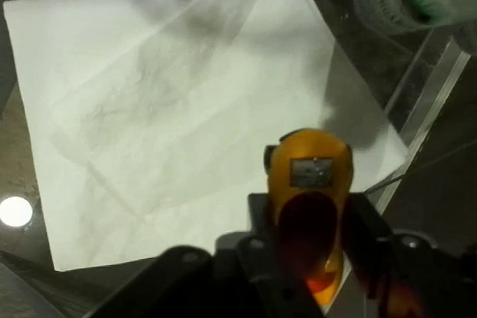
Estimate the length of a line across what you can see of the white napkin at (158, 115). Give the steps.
Real size: about 20.8 cm
Edge pixels: (32, 143), (356, 72)
Apparent size = sqrt((356 - 32)^2 + (143 - 72)^2) = 332 px
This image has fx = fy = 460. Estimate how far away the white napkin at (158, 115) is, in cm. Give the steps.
Depth = focal length * real size / apparent size = 460 * 20.8 / 332 = 28.8 cm
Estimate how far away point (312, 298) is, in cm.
9.6
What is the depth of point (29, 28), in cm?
26.0
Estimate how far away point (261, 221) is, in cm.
14.5
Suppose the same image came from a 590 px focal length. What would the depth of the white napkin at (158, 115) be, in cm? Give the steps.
Depth = focal length * real size / apparent size = 590 * 20.8 / 332 = 37.0 cm
